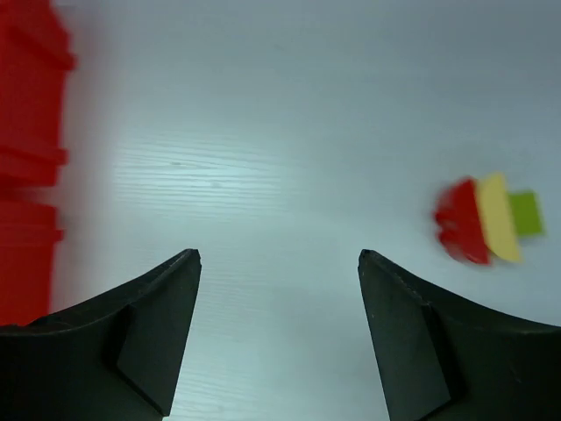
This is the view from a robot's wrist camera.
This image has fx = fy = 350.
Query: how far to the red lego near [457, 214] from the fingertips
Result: 154 mm.
